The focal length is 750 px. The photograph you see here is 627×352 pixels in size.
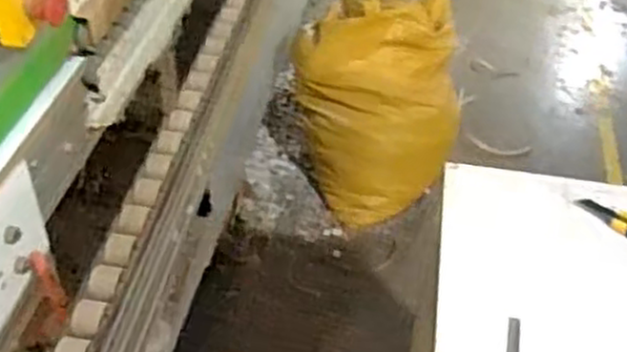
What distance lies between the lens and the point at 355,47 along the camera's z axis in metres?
1.998

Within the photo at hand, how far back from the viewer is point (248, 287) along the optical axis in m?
1.759

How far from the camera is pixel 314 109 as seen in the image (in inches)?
82.46

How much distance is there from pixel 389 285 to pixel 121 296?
4.507ft

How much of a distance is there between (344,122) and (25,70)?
1326mm

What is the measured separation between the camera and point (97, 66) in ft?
3.236

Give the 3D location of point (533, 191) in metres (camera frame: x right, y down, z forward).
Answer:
(0.303, 0.021, 1.036)

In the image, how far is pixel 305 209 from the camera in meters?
2.179

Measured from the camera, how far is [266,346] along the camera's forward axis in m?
1.592

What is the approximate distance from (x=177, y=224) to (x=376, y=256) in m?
1.263

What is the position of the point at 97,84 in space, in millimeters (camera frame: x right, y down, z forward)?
(-284, -121, 992)

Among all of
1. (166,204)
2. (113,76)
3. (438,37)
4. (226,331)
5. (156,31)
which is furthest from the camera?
(438,37)

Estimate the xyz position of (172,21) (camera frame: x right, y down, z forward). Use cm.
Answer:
(-23.5, -25.7, 125.1)

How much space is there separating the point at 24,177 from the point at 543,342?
611 millimetres

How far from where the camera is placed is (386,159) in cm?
211.5

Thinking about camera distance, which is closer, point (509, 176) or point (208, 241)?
point (509, 176)

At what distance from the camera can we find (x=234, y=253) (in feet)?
6.329

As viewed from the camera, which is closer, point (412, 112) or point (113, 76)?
point (113, 76)

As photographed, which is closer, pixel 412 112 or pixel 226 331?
pixel 226 331

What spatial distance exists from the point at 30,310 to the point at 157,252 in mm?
189

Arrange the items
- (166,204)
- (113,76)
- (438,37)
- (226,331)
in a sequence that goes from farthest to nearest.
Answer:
(438,37)
(226,331)
(113,76)
(166,204)

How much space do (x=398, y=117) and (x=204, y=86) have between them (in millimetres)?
1163

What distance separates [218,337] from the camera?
1.612 metres
